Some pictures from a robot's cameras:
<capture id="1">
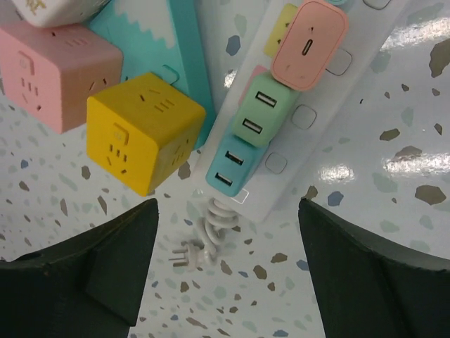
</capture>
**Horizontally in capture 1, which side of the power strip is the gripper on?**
left

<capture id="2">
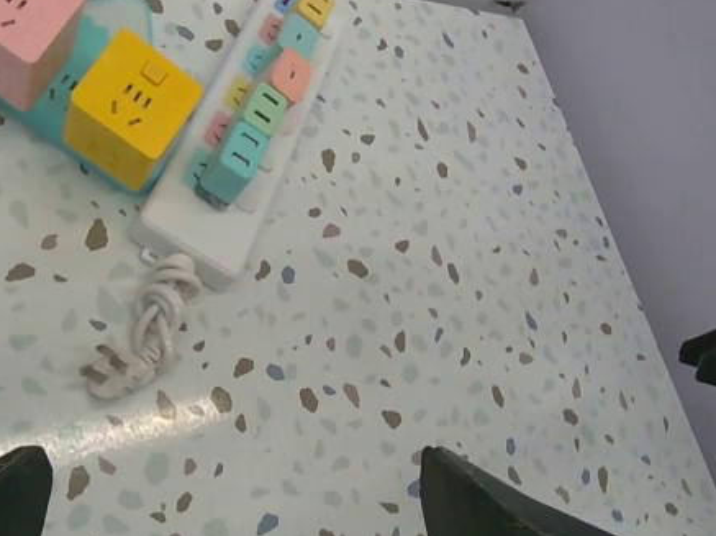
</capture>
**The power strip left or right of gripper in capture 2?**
left

